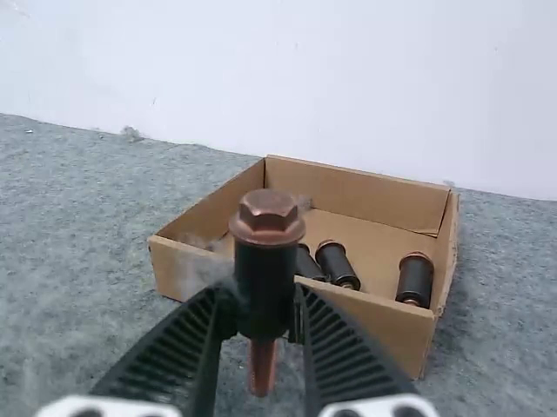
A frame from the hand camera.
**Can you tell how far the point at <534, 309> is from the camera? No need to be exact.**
I'd estimate 0.23 m.

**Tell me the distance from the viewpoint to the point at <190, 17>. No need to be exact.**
About 0.43 m.

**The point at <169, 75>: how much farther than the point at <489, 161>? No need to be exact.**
The point at <169, 75> sits 0.09 m further back.

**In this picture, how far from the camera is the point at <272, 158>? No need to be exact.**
About 0.33 m.

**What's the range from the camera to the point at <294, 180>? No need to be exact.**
Around 0.33 m.

